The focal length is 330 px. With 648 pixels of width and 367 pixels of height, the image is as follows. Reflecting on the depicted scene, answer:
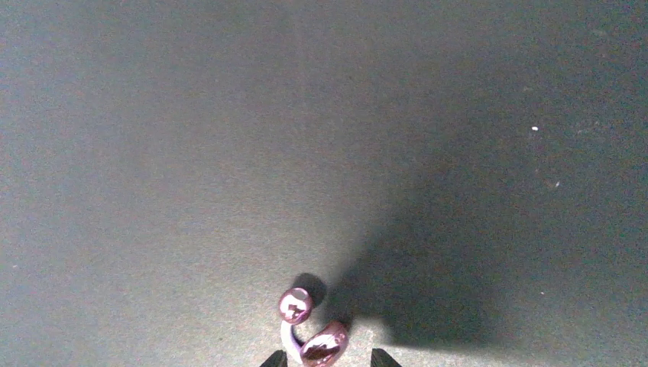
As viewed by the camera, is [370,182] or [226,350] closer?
[370,182]

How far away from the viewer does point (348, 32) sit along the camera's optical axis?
0.118m

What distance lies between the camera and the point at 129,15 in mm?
148

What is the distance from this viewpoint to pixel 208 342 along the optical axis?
0.142 m

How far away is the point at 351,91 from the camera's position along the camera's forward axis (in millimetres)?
119

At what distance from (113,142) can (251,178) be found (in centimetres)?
7.5

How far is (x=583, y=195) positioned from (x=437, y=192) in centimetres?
4.2

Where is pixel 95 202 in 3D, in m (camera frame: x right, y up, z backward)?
(-0.109, -0.008, -0.159)

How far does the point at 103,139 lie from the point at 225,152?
0.067 meters

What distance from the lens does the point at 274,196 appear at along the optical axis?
0.130m

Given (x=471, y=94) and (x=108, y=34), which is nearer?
(x=471, y=94)

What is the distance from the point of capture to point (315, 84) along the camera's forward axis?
12.3cm

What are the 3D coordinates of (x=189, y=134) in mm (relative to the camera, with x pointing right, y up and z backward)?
(-56, 21, -141)

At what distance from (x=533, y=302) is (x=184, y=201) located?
0.445 feet

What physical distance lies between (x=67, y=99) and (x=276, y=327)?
14.9cm

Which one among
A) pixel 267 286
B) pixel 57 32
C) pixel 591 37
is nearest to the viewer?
pixel 591 37

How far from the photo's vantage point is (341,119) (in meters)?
0.120

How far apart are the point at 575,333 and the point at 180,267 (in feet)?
0.481

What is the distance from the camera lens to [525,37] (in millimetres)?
102

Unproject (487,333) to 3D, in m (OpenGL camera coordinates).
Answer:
(0.055, -0.049, -0.108)

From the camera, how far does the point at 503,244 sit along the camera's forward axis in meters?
0.106

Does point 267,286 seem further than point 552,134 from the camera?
Yes

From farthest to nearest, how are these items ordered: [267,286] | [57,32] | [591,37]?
[57,32], [267,286], [591,37]
